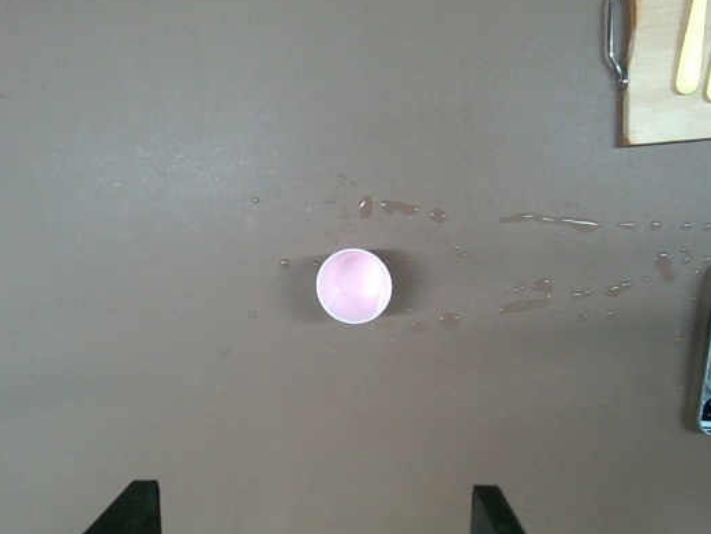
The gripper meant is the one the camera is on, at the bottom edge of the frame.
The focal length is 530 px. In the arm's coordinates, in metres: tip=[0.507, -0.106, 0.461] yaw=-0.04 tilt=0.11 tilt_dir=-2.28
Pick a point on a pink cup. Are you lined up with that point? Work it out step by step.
Pink cup: at (354, 286)
Where the gripper would land: (366, 308)
Offset right in the picture ≈ -0.013 m
Offset up in the picture ≈ 0.023 m
Picture right, in the arm's axes = (cos(yaw), sin(yaw)) = (cos(-0.04), sin(-0.04)) = (0.999, -0.040)
Picture up, in the arm's axes = (-sin(yaw), cos(yaw)) = (0.040, 0.999)
Move = offset right · picture right + offset up · picture up = -0.013 · (0.999, -0.040) + 0.023 · (0.040, 0.999) = (-0.012, 0.023) m
New position = tip + move = (0.507, -0.106) + (-0.012, 0.023) = (0.495, -0.083) m
Distance to move = √((-0.012)² + 0.023²) = 0.026 m
Lined up (within 0.02 m)? 0.026 ≥ 0.02, so no
